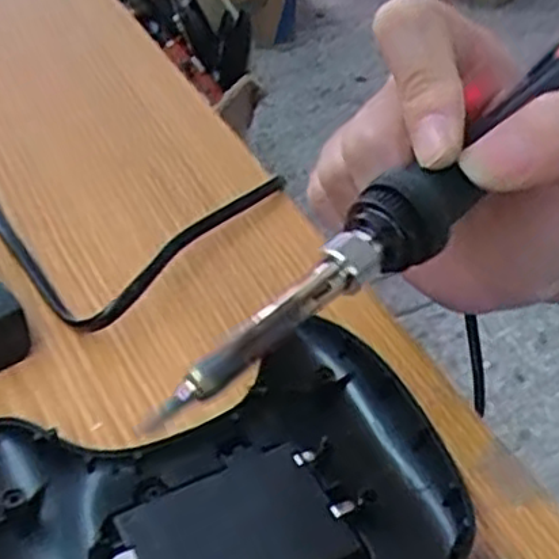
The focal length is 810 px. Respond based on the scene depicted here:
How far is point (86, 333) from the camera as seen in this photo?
254 millimetres

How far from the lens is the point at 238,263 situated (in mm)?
294

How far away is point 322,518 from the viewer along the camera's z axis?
0.205 meters

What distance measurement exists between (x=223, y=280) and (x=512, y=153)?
12.1cm

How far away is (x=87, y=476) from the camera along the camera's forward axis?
207mm

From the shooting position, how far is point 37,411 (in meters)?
0.238

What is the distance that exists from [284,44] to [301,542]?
2.078 meters

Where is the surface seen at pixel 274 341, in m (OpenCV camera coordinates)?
(-0.001, 0.013, 0.175)

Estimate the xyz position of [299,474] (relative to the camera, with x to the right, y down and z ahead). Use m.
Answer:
(0.005, 0.051, 0.215)

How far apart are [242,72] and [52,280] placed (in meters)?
0.664

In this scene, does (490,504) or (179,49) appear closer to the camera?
(490,504)

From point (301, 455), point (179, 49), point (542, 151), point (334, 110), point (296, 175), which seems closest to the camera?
point (542, 151)

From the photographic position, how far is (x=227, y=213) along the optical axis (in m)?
0.303

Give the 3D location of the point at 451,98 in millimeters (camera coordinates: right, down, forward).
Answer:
(42, -44, 197)

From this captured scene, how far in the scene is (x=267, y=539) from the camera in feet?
0.656

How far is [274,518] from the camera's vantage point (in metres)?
0.205

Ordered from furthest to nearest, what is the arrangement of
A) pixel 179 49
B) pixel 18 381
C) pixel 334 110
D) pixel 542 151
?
1. pixel 334 110
2. pixel 179 49
3. pixel 18 381
4. pixel 542 151

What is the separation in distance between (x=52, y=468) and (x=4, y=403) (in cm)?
3.9

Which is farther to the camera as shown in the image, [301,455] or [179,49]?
[179,49]

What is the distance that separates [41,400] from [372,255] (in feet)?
0.371

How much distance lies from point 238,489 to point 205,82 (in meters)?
0.771

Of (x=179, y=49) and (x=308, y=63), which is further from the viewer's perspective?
(x=308, y=63)

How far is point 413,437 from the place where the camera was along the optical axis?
8.96 inches
